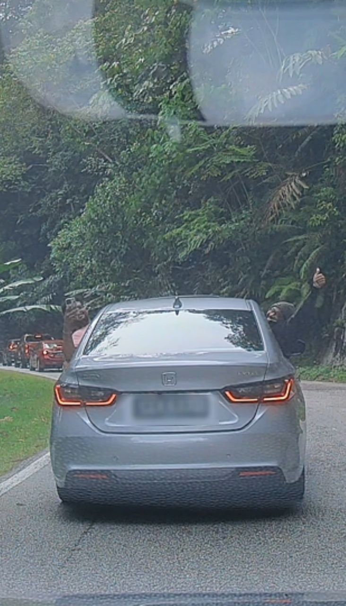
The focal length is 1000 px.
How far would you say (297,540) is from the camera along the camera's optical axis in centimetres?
667

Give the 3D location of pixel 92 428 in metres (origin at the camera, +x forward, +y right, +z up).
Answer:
(6.91, -0.55, -0.86)

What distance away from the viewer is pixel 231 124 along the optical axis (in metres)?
25.1

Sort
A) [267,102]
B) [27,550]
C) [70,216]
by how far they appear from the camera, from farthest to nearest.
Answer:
[70,216] > [267,102] > [27,550]

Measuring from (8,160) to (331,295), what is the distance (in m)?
23.7

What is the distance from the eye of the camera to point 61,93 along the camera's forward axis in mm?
39219

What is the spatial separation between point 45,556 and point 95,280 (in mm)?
30221

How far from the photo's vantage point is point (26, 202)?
48.1 meters

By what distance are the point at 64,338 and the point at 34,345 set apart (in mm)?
24656

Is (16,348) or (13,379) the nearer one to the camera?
(13,379)

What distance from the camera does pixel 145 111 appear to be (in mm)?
28453

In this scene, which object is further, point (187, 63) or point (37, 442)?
point (187, 63)

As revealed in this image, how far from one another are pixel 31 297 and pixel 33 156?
22.3 feet

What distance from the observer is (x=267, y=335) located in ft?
25.0

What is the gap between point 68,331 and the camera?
11727 millimetres

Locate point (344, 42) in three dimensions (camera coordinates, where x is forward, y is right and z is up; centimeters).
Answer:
(2175, 371, 563)

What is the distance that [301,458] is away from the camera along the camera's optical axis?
717cm

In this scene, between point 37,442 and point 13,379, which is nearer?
point 37,442

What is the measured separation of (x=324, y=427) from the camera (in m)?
13.2

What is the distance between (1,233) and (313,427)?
124 feet

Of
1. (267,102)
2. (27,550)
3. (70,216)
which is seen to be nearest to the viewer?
(27,550)

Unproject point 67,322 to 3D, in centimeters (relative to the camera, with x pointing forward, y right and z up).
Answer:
(1182, -124, -23)

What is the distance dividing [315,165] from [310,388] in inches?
308
